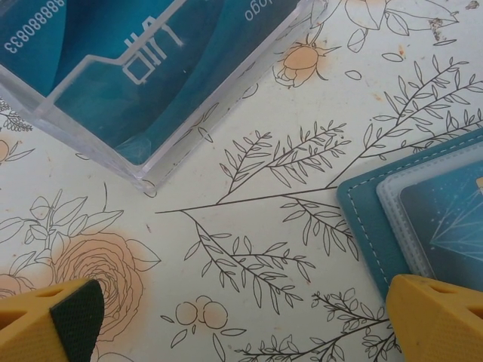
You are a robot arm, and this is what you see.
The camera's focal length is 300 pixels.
| the blue credit card seen at (443, 205) relative to gripper | right by 0.06 meters / up by 0.03 meters / forward by 0.01 meters |
